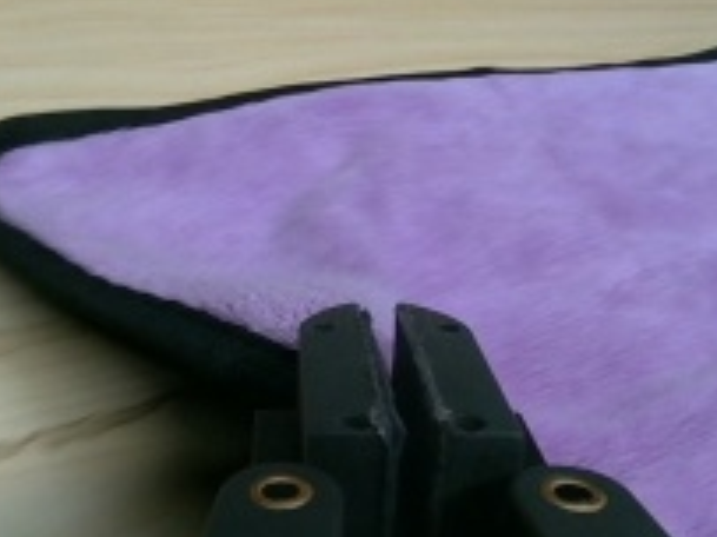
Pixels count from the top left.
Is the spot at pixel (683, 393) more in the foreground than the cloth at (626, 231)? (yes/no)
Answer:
yes
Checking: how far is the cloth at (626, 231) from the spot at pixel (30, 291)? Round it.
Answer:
19 centimetres
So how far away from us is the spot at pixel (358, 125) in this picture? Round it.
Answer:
25 centimetres
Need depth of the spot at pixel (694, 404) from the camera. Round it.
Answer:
22 centimetres
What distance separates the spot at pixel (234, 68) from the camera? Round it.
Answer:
25 centimetres
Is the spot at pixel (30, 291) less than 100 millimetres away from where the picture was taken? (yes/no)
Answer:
no
